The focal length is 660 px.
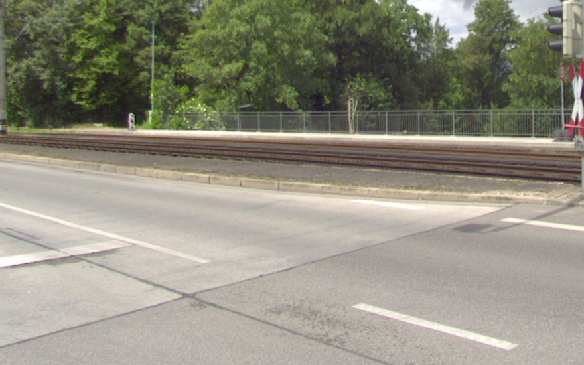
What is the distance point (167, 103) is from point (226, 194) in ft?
120

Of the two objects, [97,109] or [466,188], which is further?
[97,109]

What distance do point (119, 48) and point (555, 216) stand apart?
56504 mm

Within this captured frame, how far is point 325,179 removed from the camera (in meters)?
13.3

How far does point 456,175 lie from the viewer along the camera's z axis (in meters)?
12.8

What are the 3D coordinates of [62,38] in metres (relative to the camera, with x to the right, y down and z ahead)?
(-19.40, -12.08, 59.19)

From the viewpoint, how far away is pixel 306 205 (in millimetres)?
10985

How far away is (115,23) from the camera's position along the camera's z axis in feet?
199

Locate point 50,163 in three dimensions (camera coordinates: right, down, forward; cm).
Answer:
(-743, -64, 2209)

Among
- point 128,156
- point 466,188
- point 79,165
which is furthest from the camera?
point 128,156

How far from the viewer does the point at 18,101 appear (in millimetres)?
68989

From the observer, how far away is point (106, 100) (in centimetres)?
6067

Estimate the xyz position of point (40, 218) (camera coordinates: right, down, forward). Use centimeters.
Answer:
(-377, 49, 1089)

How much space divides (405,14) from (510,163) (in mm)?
47727

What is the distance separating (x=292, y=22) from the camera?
47805 mm

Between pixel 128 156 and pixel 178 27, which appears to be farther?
pixel 178 27

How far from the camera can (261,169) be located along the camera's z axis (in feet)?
52.4

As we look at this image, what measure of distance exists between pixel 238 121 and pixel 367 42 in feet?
60.5

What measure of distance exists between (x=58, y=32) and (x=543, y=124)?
4529 centimetres

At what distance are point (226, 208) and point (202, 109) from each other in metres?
37.4

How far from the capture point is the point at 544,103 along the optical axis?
91.5 feet

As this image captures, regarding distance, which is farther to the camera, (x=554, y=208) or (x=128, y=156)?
(x=128, y=156)

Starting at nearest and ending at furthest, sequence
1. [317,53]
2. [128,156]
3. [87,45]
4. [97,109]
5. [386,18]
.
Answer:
[128,156], [317,53], [386,18], [87,45], [97,109]
